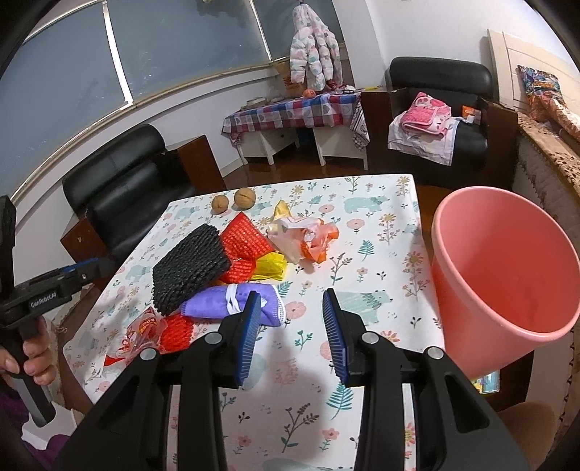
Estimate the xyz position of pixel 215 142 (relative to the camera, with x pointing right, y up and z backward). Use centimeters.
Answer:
(-70.2, 89.5, -184.7)

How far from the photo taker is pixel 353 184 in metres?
0.35

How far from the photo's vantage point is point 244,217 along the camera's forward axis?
250mm

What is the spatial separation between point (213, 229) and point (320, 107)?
4.411 ft

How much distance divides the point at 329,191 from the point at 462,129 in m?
1.09

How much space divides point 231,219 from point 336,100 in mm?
1209

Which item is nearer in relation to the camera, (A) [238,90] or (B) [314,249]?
(B) [314,249]

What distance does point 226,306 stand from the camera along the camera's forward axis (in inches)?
7.78

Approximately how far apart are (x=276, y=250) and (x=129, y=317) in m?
0.24

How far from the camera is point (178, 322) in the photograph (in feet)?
0.66

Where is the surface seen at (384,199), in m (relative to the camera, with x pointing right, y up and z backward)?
(0.139, 0.059, -0.310)

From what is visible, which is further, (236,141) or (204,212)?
(236,141)

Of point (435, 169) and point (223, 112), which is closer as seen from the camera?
point (435, 169)

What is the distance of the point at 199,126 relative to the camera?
5.460 ft

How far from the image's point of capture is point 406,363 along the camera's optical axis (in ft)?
0.21

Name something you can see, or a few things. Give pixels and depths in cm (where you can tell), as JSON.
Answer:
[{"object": "red net", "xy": [247, 246]}, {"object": "yellow wrapper", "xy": [270, 265], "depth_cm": 24.0}, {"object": "orange-and-white plastic bag", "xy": [308, 236], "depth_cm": 24.6}, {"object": "floral table", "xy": [366, 319]}, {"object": "pink bucket", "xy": [508, 268]}, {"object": "purple wrapper", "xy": [232, 301], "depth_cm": 19.9}]

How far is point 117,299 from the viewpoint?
284 mm

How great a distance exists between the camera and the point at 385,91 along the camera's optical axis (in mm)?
972
